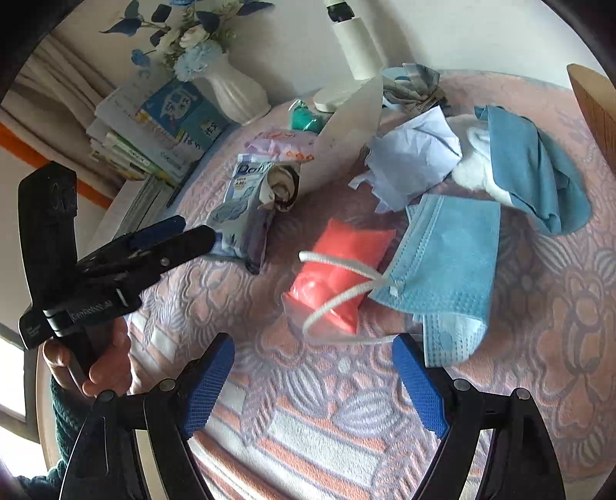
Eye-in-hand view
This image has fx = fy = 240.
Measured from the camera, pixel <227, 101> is 35 centimetres away.
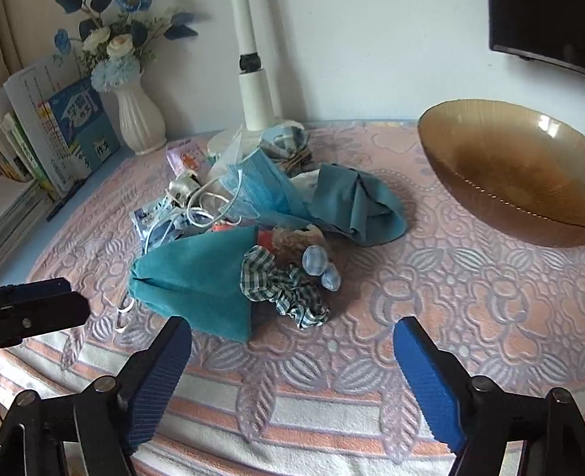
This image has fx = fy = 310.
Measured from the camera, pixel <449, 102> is 34 centimetres away.
